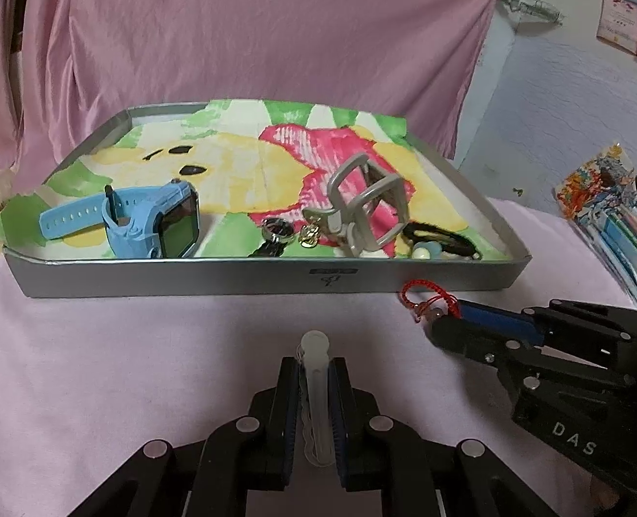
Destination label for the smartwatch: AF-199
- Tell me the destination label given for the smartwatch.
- The smartwatch's destination label is AF-199.
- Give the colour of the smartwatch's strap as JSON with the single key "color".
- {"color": "blue"}
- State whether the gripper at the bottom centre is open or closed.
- Closed around a whitish object.
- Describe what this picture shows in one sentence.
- A grey-rimmed tray with a colourful patterned lining holds a smartwatch, a claw clip and other small accessories on a cloth-covered surface, with black grippers reaching in from the bottom and right.
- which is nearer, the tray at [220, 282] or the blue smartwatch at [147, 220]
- the blue smartwatch
